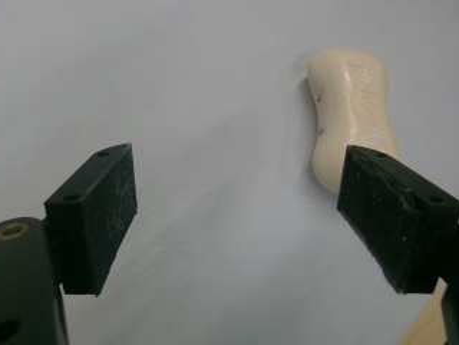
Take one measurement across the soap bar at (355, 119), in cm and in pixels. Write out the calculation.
Physical size ≈ 3.7 cm
Edge pixels: (319, 122), (388, 118)
Apparent size = √((388 - 319)² + (122 - 118)²) = 69 px
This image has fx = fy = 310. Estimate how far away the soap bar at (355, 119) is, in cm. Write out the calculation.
Distance from the camera = focal length × physical size / apparent size = 310 × 3.7 / 69 = 16.6 cm
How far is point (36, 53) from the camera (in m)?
0.183
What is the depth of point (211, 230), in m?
0.168
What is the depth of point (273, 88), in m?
0.204
